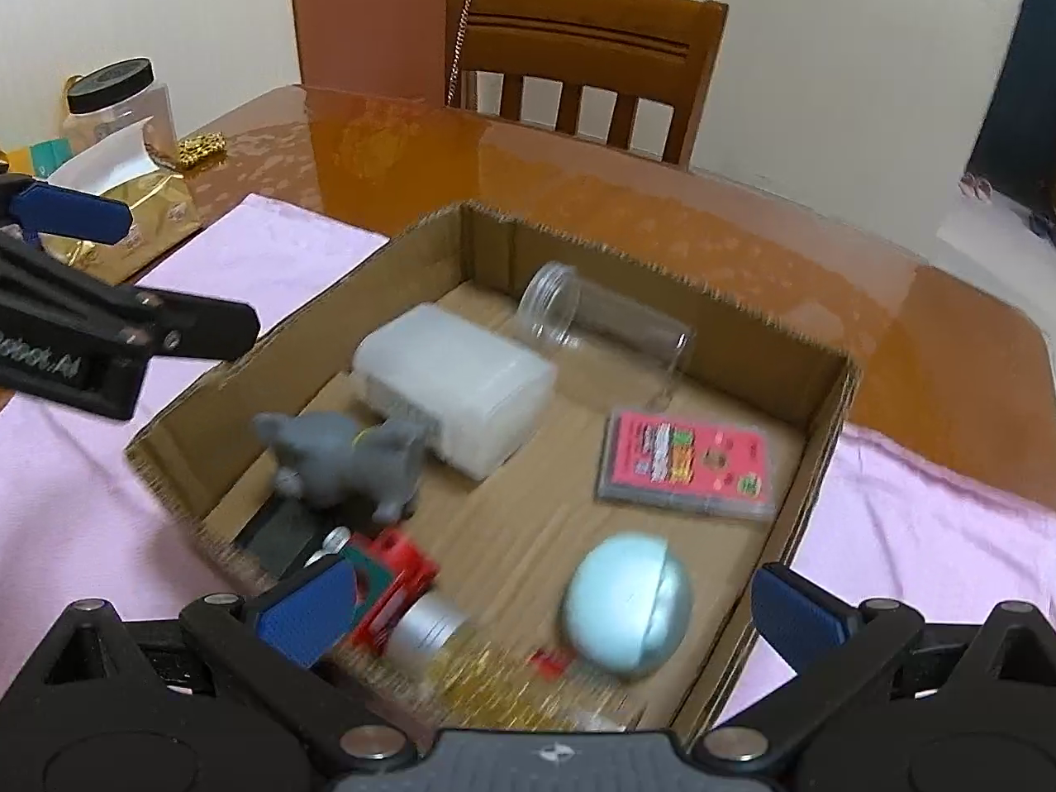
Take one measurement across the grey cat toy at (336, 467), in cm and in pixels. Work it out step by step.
Real size ≈ 4.2 cm
Edges: (331, 508), (343, 413)
Size in pixels = sqrt((343 - 331)^2 + (508 - 413)^2) = 96 px
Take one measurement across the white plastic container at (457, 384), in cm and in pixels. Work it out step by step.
Real size ≈ 9.4 cm
Edges: (375, 330), (531, 435)
Size in pixels = sqrt((531 - 375)^2 + (435 - 330)^2) = 188 px
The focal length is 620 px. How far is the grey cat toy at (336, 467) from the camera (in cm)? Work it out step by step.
Distance from the camera = focal length * real size / size in pixels = 620 * 4.2 / 96 = 27.1 cm
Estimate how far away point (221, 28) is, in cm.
106.2
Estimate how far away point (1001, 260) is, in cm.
204.1
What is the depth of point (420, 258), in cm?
35.1
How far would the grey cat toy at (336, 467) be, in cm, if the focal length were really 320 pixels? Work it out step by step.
Distance from the camera = focal length * real size / size in pixels = 320 * 4.2 / 96 = 14.0 cm
